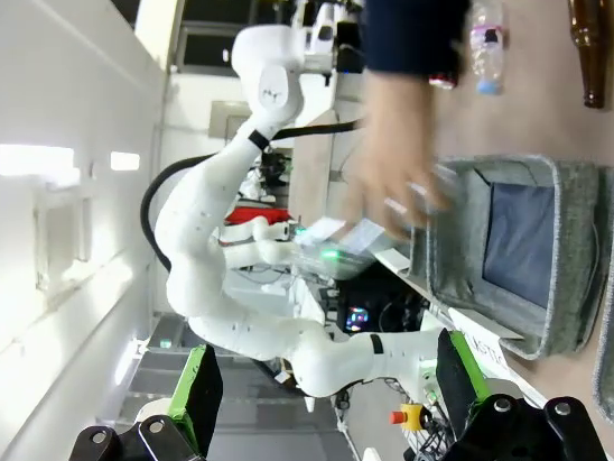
Depth reading at point x=127, y=104?
a) 13.1 ft
b) 7.5 ft
c) 4.2 ft
a
I'd like to know which is nearer the camera: point x=207, y=73 or point x=117, y=323.
a) point x=207, y=73
b) point x=117, y=323
b
Is point x=85, y=324 nearer the camera than point x=204, y=62, or is it the reverse?
a) point x=85, y=324
b) point x=204, y=62
a
What distance is point x=149, y=288 from the camera at?
a) 17.2 ft
b) 6.6 ft
c) 4.1 ft
d) 10.6 ft
a
Estimate how far from the lens point x=199, y=365 is.
a) 0.8 ft
b) 1.6 ft
c) 0.4 ft
c
Let me check the distance from point x=149, y=288 to point x=199, y=365.
a) 31.1 ft
b) 18.3 ft
b
